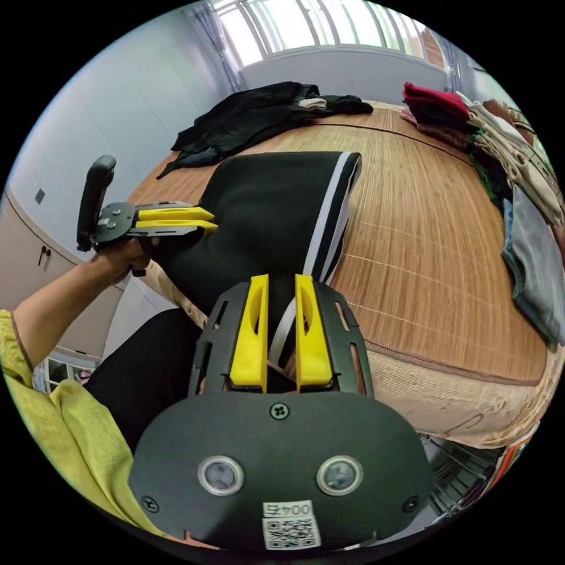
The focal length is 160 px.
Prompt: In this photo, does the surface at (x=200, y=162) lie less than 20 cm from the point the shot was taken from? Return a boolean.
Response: false

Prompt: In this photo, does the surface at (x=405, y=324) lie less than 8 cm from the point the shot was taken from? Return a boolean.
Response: false

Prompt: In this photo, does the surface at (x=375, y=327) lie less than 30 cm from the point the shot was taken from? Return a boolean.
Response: true

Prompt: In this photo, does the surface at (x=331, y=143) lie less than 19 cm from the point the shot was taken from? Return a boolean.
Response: false

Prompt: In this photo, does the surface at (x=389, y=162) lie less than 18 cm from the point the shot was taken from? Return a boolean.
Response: false

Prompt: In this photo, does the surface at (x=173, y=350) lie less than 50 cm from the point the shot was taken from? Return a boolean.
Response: true

